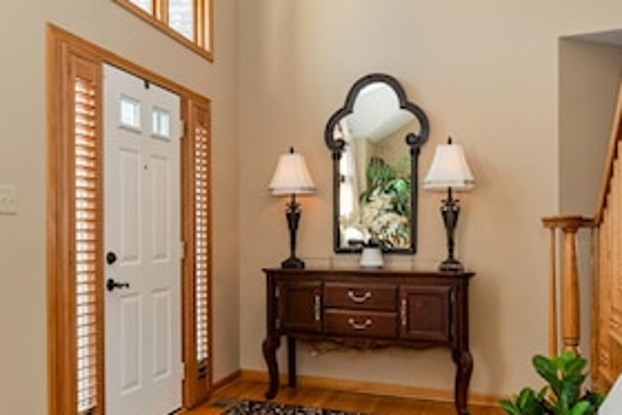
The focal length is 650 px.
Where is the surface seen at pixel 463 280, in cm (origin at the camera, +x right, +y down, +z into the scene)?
(88, 45, 418)

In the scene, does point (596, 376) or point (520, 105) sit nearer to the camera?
point (596, 376)

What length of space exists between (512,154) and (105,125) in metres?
2.64

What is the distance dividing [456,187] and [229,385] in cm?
209

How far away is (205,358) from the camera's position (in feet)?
14.2

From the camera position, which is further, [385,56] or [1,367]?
[385,56]

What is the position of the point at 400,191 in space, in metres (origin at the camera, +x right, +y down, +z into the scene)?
(0.57, -0.10, 4.62)

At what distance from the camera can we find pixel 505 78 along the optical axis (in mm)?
4527

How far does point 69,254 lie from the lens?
285cm

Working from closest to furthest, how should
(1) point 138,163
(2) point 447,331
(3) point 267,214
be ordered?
(1) point 138,163 → (2) point 447,331 → (3) point 267,214

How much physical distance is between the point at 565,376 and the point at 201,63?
2.86 meters

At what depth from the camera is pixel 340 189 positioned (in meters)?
4.73

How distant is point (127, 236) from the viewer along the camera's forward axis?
11.2ft

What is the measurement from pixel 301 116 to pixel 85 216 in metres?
2.23

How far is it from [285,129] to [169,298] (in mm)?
1676

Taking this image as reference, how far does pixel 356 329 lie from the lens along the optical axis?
4263 millimetres

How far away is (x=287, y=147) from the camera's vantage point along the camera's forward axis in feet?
16.0

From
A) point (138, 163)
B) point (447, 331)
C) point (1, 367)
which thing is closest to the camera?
point (1, 367)

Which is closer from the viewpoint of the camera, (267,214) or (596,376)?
(596,376)

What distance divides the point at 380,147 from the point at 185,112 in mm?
1406

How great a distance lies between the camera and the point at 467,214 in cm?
455

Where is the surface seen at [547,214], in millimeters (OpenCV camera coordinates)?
(1425, 49, 4427)

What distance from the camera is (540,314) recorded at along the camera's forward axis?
14.6 feet
